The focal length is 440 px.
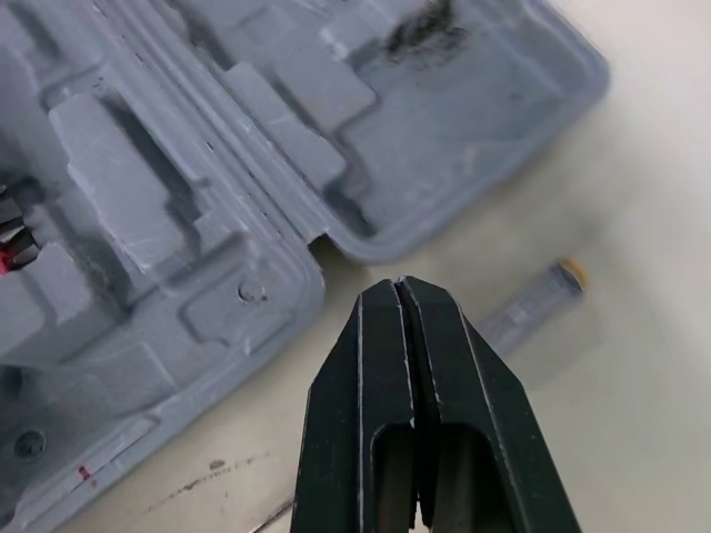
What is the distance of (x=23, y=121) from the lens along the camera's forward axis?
14.0 cm

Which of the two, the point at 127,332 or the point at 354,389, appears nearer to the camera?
the point at 354,389

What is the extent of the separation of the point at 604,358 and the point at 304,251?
99 millimetres

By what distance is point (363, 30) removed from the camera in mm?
158

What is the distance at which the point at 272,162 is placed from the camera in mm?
136

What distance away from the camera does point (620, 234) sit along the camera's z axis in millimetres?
146

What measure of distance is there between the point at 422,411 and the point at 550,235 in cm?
10.5

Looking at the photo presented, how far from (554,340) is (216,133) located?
4.91 inches

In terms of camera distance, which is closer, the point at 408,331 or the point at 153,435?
the point at 408,331

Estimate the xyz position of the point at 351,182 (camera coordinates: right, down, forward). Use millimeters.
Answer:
(0, -27, 143)

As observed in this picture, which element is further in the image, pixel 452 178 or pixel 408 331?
pixel 452 178

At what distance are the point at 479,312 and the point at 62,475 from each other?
12.5cm

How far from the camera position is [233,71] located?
0.466ft

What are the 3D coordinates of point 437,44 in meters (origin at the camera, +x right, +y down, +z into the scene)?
(0.031, -0.081, 0.160)

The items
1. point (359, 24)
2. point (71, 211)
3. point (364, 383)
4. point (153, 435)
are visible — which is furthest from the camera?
point (359, 24)

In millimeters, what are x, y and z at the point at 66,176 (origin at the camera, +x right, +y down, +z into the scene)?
(-91, -28, 138)

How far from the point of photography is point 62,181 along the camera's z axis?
0.137 meters

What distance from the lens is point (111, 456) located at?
4.51 inches

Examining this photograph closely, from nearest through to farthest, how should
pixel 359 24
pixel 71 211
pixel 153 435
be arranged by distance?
pixel 153 435 < pixel 71 211 < pixel 359 24

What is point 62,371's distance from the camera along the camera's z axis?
0.386 feet

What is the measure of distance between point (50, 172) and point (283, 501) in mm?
123

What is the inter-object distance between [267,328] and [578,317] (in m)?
0.097

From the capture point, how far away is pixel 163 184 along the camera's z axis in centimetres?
13.2
